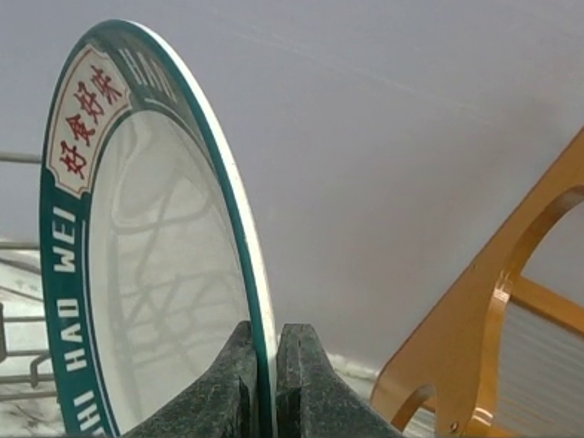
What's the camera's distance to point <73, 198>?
It's about 260 mm away.
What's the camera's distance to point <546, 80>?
It's about 325 mm away.
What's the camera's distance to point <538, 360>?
It's about 371 mm away.
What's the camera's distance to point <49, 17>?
It's about 340 mm away.
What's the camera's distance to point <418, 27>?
It's about 317 mm away.
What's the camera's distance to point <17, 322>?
It's about 402 mm away.
